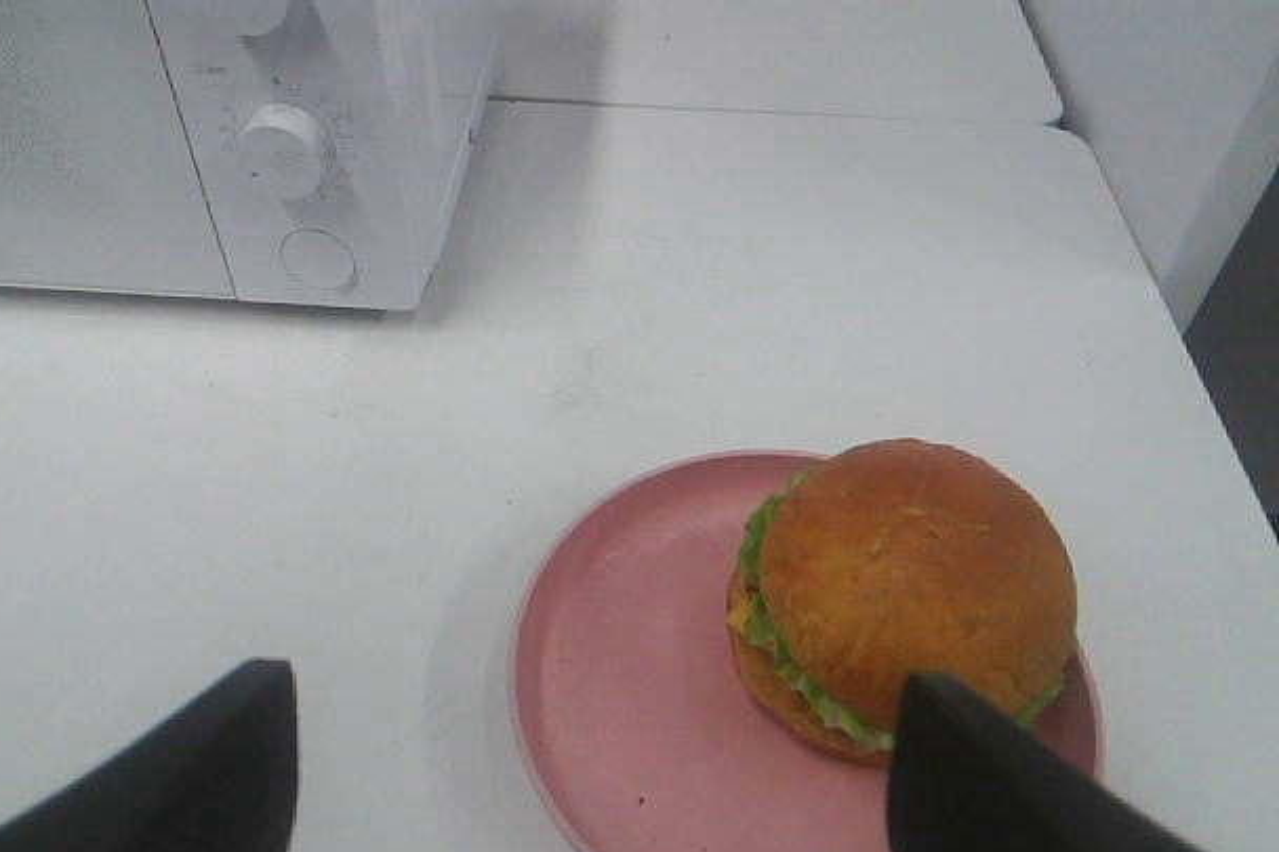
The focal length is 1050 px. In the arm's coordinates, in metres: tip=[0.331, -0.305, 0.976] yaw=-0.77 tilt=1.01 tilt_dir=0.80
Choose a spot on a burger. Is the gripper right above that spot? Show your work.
Burger: pixel (911, 579)
Spot straight below the gripper: below the picture
Offset right in the picture ≈ 0.093 m
Offset up in the picture ≈ 0.108 m
Picture right, in the arm's axes = (cos(yaw), sin(yaw)) = (cos(-0.77), sin(-0.77)) = (0.718, -0.696)
Picture up, in the arm's axes = (-sin(yaw), cos(yaw)) = (0.696, 0.718)
Move = offset right · picture right + offset up · picture up = 0.093 · (0.718, -0.696) + 0.108 · (0.696, 0.718) = (0.142, 0.013) m
Goal = tip + move = (0.331, -0.305) + (0.142, 0.013) = (0.473, -0.292) m
Length of the move = √(0.142² + 0.013²) = 0.143 m
Lined up (within 0.02 m)? 0.143 ≥ 0.02, so no
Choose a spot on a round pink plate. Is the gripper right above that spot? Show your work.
Round pink plate: pixel (606, 737)
Spot straight below the gripper: below the picture
Offset right in the picture ≈ 0.007 m
Offset up in the picture ≈ 0.104 m
Picture right, in the arm's axes = (cos(yaw), sin(yaw)) = (cos(-0.77), sin(-0.77)) = (0.718, -0.696)
Picture up, in the arm's axes = (-sin(yaw), cos(yaw)) = (0.696, 0.718)
Move = offset right · picture right + offset up · picture up = 0.007 · (0.718, -0.696) + 0.104 · (0.696, 0.718) = (0.077, 0.070) m
Goal = tip + move = (0.331, -0.305) + (0.077, 0.070) = (0.408, -0.235) m
Length of the move = √(0.077² + 0.070²) = 0.104 m
Lined up (within 0.02 m)? 0.104 ≥ 0.02, so no
